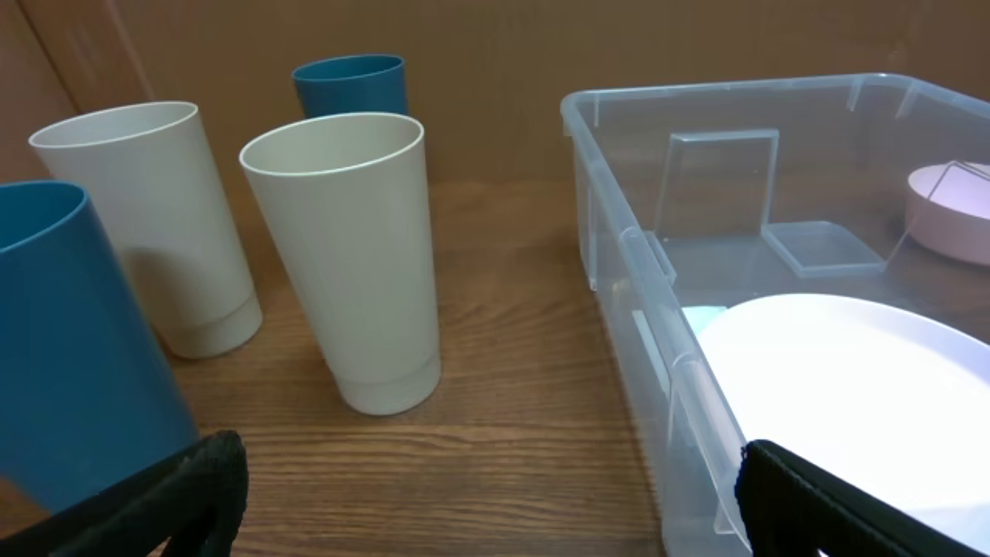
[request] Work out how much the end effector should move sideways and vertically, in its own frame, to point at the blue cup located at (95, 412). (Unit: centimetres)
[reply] 17.6 cm left, then 7.6 cm down
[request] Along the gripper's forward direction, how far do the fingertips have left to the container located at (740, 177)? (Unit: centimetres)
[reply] 35.6 cm
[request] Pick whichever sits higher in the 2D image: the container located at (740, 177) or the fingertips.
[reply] the container located at (740, 177)
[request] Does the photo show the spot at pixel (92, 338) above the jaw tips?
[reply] yes
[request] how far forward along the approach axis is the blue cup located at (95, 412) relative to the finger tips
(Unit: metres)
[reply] 0.099 m
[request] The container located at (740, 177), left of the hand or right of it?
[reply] right
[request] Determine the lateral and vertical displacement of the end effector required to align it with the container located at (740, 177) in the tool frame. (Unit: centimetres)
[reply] 20.9 cm right, then 3.8 cm down
